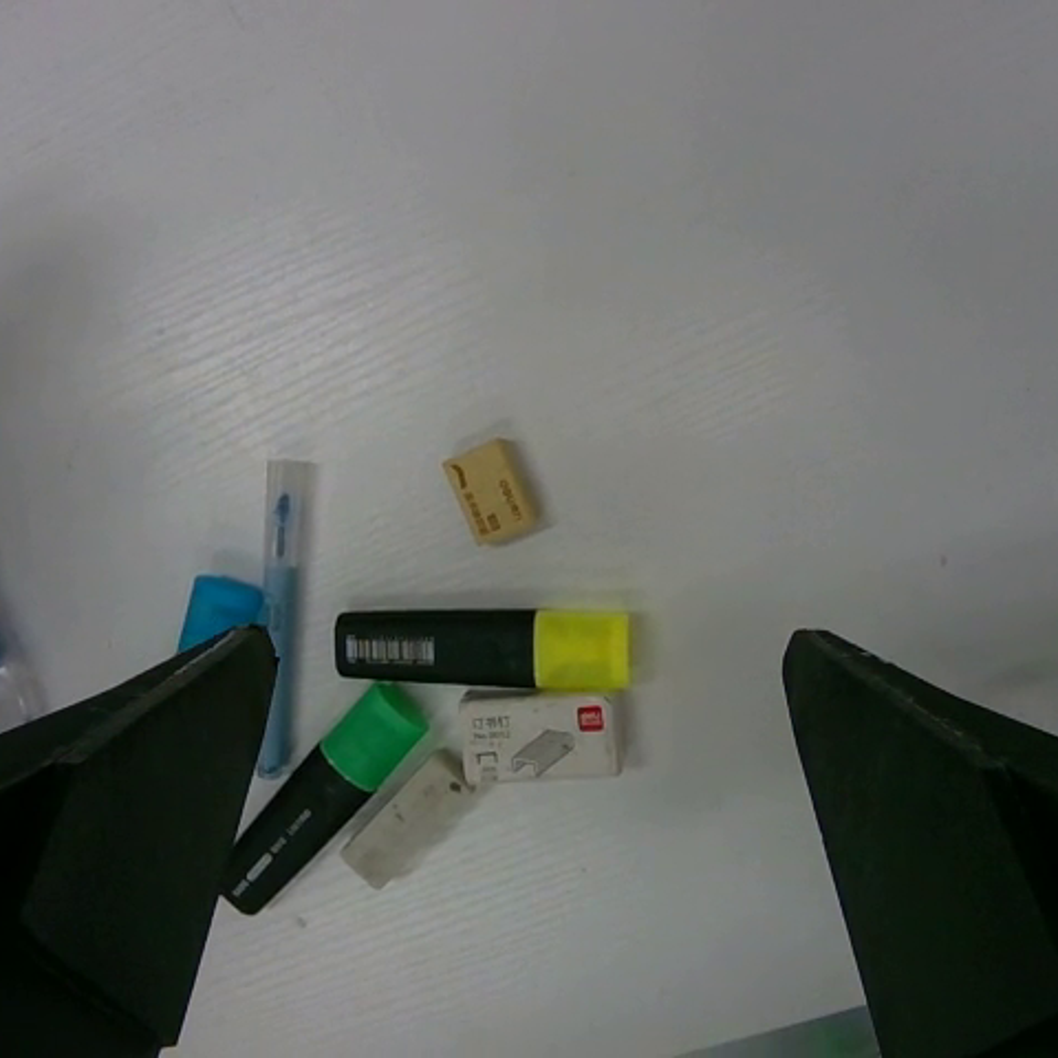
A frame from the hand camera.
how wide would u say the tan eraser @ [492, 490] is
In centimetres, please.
2.4 cm
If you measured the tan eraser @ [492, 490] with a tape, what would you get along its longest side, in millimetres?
34 mm
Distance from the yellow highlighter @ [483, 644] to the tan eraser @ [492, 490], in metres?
0.053 m
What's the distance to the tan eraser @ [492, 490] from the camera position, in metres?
0.296 m
